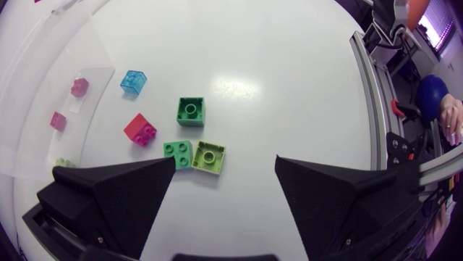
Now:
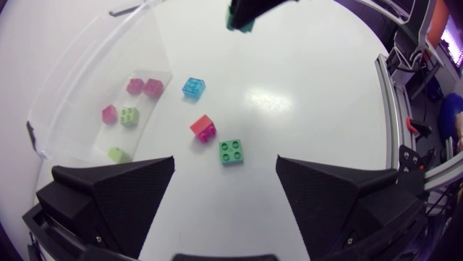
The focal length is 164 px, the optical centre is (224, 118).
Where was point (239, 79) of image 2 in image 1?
[185, 65]
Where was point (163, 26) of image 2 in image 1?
[113, 18]
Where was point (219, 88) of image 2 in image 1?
[161, 78]
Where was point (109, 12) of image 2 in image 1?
[52, 11]
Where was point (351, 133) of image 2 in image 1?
[326, 121]
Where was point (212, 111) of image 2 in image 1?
[152, 107]
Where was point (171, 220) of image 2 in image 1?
hidden
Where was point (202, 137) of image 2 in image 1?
[137, 141]
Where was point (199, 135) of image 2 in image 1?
[134, 139]
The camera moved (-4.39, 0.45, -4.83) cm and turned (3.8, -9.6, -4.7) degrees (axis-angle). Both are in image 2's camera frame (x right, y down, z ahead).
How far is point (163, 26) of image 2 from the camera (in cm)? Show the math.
Match in image 1: (113, 18)
Lens distortion: too large to triangulate
Depth ~ 46.2 cm
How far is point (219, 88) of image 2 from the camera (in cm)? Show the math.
Match in image 1: (161, 78)
Lens distortion: too large to triangulate
Depth ~ 30.8 cm
